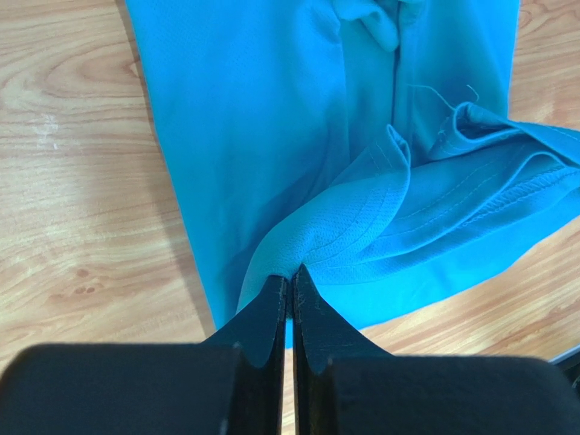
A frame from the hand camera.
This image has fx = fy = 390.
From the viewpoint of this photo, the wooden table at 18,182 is 18.4 centimeters away.
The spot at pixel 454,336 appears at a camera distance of 35.6 centimeters.
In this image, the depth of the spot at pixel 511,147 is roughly 18.5 centimeters.
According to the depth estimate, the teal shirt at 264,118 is 21.2 centimeters from the camera.
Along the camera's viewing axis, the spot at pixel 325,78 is 21.2 centimeters out.
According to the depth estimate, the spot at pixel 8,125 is 17.5 centimeters from the camera.
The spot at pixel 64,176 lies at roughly 19.1 centimeters from the camera.
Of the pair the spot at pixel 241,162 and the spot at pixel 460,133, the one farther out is the spot at pixel 241,162.
